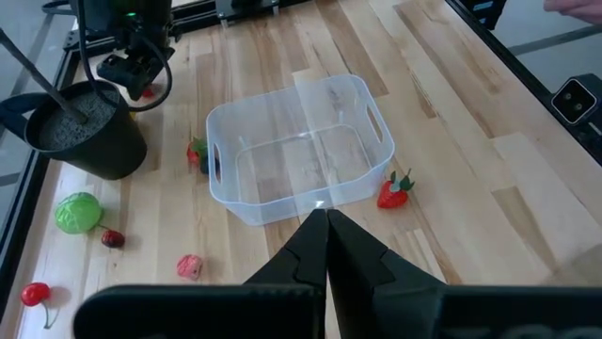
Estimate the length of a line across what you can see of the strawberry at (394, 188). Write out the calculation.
Actual size ≈ 2.7 cm
Edges: (384, 184), (406, 193)
Size in pixels = √((406 − 384)² + (193 − 184)²) = 24 px
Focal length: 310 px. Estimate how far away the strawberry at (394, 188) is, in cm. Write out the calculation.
Depth = focal length × actual size ÷ size in pixels = 310 × 2.7 ÷ 24 = 34.9 cm
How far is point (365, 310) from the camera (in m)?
0.064
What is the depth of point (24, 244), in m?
0.393
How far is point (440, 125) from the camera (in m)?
0.407
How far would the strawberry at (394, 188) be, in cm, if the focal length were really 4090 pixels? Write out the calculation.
Depth = focal length × actual size ÷ size in pixels = 4090 × 2.7 ÷ 24 = 460.1 cm
